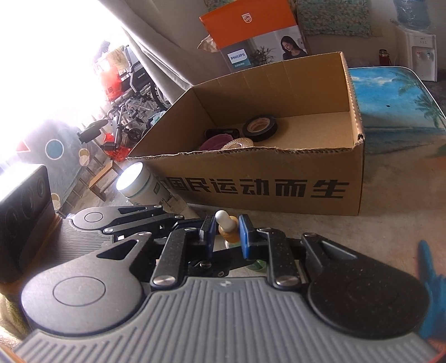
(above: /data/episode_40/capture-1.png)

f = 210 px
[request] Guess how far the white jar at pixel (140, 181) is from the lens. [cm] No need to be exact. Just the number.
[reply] 27
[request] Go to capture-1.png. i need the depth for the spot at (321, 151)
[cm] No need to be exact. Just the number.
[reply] 15
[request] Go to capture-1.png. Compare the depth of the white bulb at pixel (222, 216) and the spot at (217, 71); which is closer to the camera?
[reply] white bulb at pixel (222, 216)
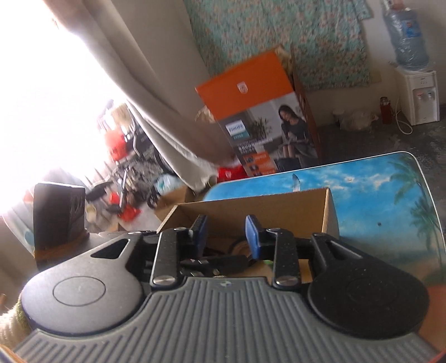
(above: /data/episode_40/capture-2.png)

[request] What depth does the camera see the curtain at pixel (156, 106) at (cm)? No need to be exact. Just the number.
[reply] 131
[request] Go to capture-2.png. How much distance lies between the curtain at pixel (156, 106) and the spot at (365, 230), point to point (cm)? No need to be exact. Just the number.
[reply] 135
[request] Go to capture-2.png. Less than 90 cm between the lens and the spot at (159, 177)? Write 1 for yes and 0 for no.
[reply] 0
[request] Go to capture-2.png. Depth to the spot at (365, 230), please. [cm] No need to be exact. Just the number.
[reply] 29
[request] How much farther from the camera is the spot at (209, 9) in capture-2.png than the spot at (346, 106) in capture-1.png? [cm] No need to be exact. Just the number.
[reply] 101
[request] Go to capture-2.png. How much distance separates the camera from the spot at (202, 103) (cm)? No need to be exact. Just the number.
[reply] 158
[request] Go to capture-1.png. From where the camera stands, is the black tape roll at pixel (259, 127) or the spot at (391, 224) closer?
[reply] spot at (391, 224)
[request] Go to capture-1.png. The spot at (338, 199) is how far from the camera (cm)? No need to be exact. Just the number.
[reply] 19
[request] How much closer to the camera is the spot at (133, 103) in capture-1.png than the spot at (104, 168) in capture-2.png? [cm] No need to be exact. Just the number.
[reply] 51
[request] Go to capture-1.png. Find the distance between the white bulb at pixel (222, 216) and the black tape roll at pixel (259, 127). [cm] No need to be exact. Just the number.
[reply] 30
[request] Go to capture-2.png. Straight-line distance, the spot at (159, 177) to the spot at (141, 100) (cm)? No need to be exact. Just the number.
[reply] 87
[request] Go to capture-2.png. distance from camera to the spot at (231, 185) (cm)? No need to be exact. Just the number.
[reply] 65
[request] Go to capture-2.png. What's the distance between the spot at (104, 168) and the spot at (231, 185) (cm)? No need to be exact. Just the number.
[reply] 213
